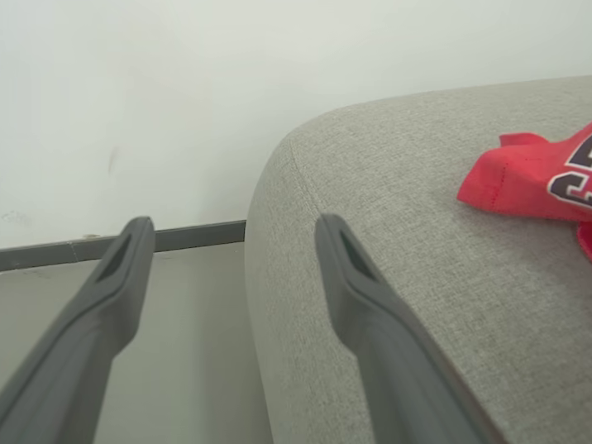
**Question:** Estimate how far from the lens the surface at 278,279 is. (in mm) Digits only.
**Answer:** 303

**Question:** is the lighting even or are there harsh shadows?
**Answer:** the lighting is soft and fairly even, with no harsh shadows.

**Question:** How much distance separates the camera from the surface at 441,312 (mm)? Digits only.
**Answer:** 201

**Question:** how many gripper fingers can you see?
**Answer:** two fingers

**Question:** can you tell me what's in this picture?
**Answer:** a gripper is held over a rounded grey upholstered surface with a red piece of fabric with lettering on it, next to a white wall and a grey floor.

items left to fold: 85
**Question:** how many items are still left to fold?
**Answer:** there are 85 items left to fold.

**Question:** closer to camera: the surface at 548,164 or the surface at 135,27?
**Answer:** surface at 548,164

